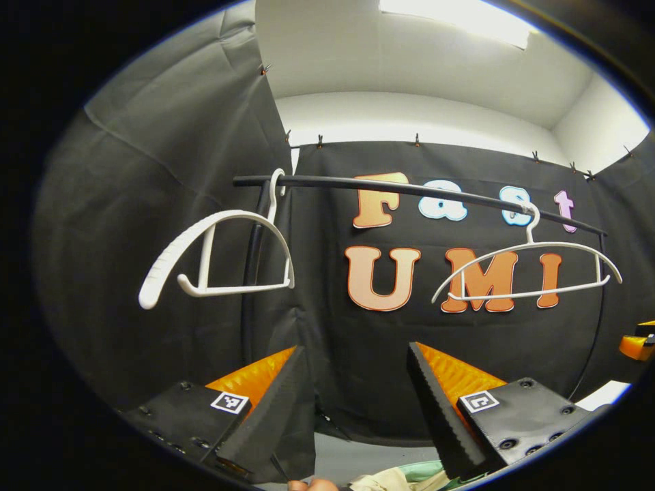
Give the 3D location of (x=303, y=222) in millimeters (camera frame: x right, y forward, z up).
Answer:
(-117, 1032, 123)

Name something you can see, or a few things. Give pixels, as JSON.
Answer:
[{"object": "green laundry hamper", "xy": [430, 470]}, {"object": "pale clothes", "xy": [385, 481]}]

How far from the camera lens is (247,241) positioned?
0.714m

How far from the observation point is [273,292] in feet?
2.740

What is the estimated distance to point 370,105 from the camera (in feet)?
5.063

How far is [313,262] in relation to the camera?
997mm

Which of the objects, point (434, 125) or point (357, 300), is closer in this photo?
point (357, 300)

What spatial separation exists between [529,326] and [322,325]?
0.974m

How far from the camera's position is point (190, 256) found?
1.464 ft

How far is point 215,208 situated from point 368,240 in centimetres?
63.4

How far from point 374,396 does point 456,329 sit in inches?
21.02

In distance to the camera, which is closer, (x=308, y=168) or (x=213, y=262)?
(x=213, y=262)

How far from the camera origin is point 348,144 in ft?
3.908

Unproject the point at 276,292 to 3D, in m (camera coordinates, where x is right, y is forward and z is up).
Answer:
(-0.210, 0.854, -0.216)

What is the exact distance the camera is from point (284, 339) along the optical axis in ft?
2.663

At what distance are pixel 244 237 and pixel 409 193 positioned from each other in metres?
0.566

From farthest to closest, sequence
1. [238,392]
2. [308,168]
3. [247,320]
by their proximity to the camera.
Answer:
[308,168] → [247,320] → [238,392]

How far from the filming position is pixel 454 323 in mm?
718
